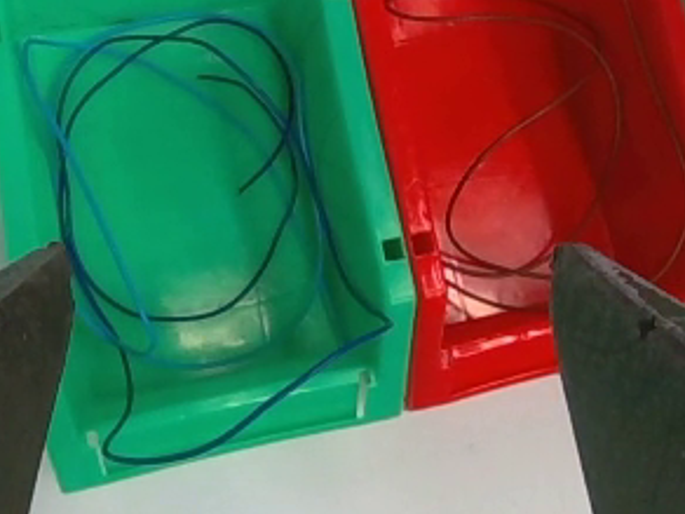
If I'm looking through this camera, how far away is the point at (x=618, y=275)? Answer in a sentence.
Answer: The camera is separated from the point at (x=618, y=275) by 126 mm.
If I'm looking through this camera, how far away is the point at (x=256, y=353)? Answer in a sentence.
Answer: The camera is separated from the point at (x=256, y=353) by 355 mm.
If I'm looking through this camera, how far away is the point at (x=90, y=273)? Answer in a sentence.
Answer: The camera is separated from the point at (x=90, y=273) by 345 mm.
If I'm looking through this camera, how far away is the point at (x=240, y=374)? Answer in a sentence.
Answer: The camera is separated from the point at (x=240, y=374) by 338 mm.
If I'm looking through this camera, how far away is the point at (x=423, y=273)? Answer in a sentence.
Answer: The camera is separated from the point at (x=423, y=273) by 305 mm.
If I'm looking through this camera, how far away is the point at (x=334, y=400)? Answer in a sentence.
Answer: The camera is separated from the point at (x=334, y=400) by 321 mm.
